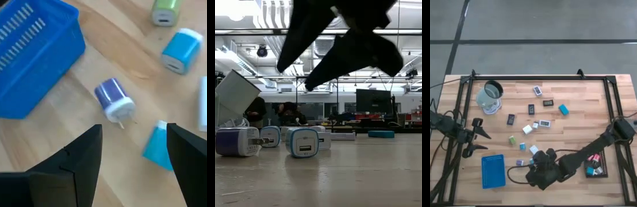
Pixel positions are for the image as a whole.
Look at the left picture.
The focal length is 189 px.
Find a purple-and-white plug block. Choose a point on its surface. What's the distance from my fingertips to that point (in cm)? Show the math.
Where the fingertips would meet: pixel (138, 134), depth ≈ 10.9 cm
Purple-and-white plug block: pixel (114, 100), depth ≈ 17.9 cm
Ahead = object depth − fingertip depth = 17.9 − 10.9 = 7.0 cm
Right of the fingertips ≈ -1.6 cm
Down from the fingertips ≈ -2.0 cm
Straight-line distance = √(ahead² + right² + down²) = √(7.0² + (-1.6)² + (-2.0)²) = 7.5 cm
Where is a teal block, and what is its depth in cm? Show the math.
Position in the image: (182, 49)
Opposite edges: (170, 70), (193, 30)
Size in the image = √((193 − 170)² + (70 − 30)²) = 46 px
True size ≈ 4.4 cm
Distance from the camera = focal length × true size ÷ size in the image = 189 × 4.4 ÷ 46 = 18.1 cm
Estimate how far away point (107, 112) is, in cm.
17.9
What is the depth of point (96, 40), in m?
0.254
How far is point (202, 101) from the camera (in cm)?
16.3
